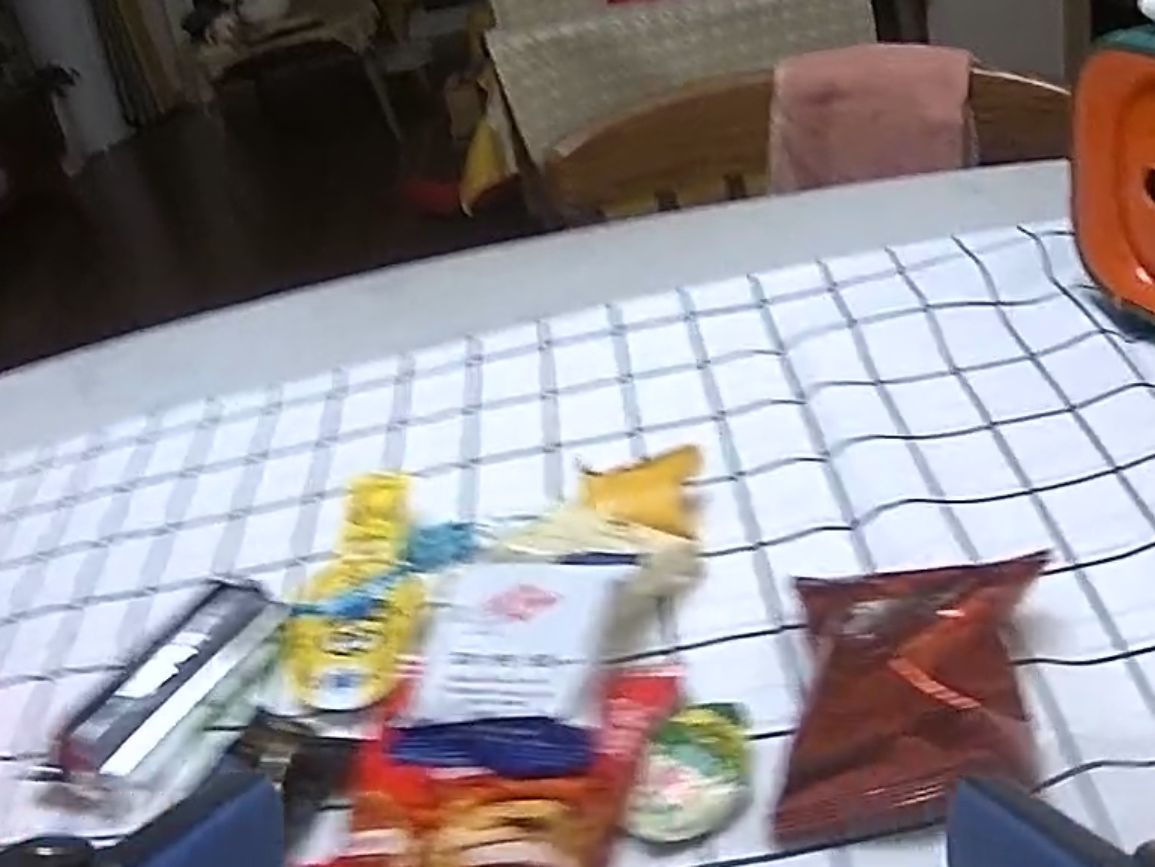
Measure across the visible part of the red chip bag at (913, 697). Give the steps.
Physical span ≈ 6.3 cm
Opposite edges: (810, 692), (1023, 703)
Apparent span = √((1023 − 810)² + (703 − 692)²) = 213 px
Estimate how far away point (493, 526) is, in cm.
46.0
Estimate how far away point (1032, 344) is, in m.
0.500
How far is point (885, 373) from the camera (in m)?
0.501
